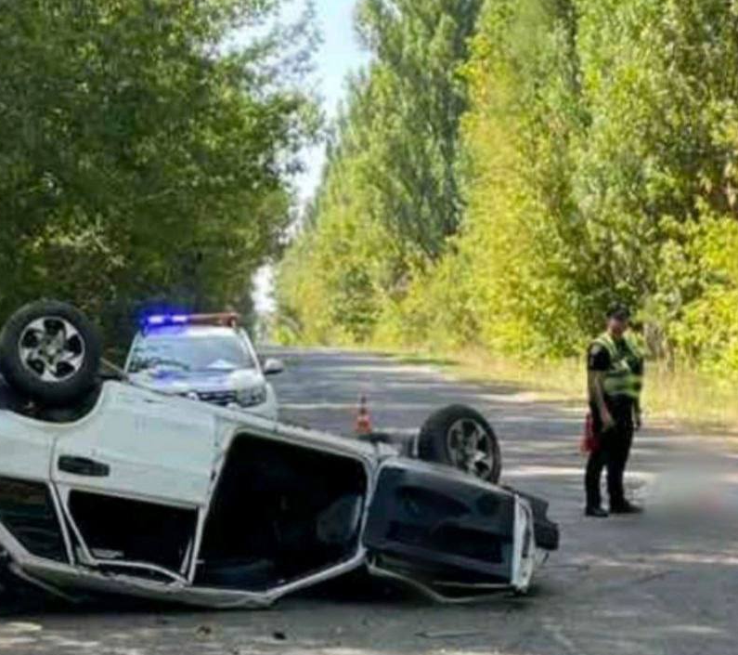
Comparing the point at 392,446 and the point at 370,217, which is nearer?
the point at 392,446

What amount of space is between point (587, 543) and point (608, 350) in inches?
73.6

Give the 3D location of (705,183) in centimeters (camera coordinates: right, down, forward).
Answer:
(646, -277, 3234)

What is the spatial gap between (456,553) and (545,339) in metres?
33.6

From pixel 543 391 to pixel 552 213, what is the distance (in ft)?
16.1

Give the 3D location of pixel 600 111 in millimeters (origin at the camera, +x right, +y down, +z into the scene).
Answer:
(4732, -4408, 34381)

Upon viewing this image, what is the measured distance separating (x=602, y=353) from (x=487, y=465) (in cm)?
289

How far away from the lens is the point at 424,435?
10974 millimetres

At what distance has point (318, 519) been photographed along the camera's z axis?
10308 mm

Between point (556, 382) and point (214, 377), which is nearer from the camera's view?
point (214, 377)

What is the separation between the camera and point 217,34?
111ft

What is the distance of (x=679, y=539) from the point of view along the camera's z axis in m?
12.8

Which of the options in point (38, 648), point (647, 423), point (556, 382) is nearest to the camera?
point (38, 648)

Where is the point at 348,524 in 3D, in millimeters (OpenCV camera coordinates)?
(-122, 1173, 10059)

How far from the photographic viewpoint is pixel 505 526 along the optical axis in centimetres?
989

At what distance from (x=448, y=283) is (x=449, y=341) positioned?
2797mm

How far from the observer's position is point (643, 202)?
33960 millimetres

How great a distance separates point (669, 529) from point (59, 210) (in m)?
14.9

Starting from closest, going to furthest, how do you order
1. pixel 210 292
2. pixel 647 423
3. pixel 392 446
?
pixel 392 446 < pixel 647 423 < pixel 210 292

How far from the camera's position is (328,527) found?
1021 cm

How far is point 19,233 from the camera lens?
24955 mm

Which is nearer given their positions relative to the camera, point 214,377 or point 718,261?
point 214,377

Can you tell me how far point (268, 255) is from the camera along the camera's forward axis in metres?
67.1
